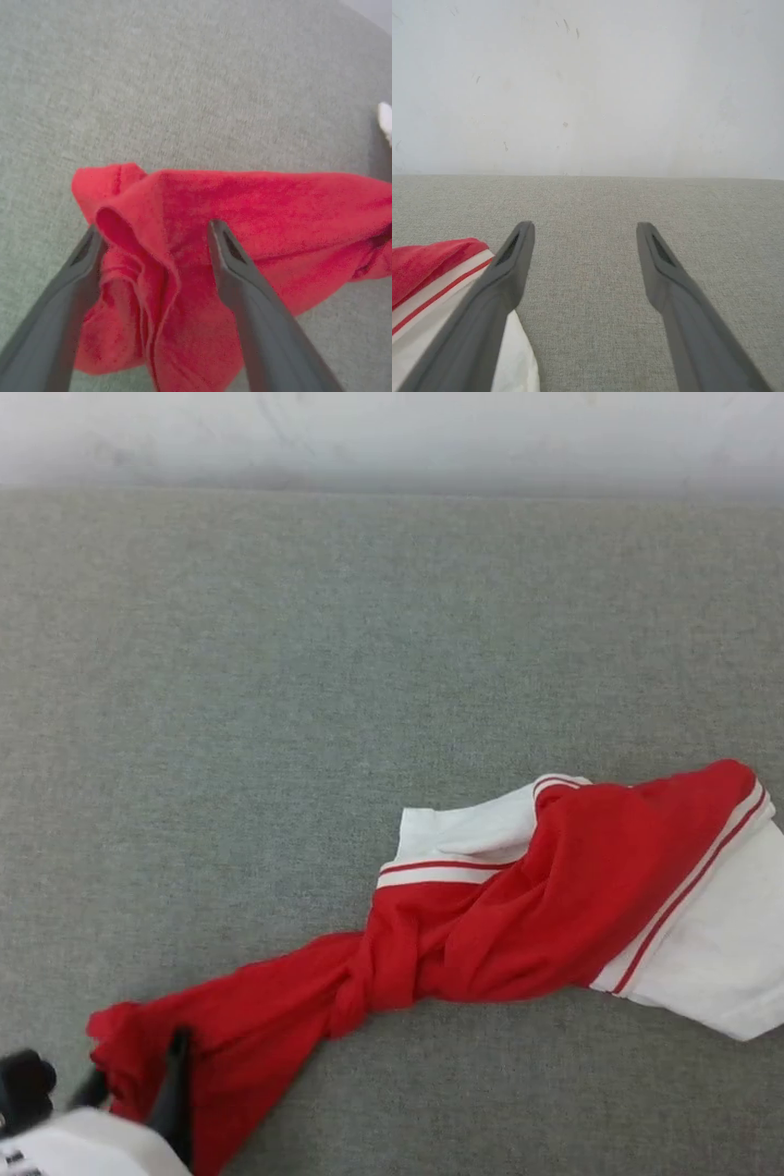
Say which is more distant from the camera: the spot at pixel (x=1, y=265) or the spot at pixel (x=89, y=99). the spot at pixel (x=89, y=99)
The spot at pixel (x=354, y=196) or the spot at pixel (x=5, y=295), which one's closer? the spot at pixel (x=5, y=295)
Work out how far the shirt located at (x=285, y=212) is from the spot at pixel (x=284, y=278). about 1.2 inches
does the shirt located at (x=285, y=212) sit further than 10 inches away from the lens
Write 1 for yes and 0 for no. 0
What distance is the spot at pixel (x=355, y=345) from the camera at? about 5.9 inches
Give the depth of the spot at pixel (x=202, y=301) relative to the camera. about 4.6 inches
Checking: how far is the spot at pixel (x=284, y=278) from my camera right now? about 5.0 inches
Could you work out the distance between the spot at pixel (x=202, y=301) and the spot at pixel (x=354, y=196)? about 3.6 inches
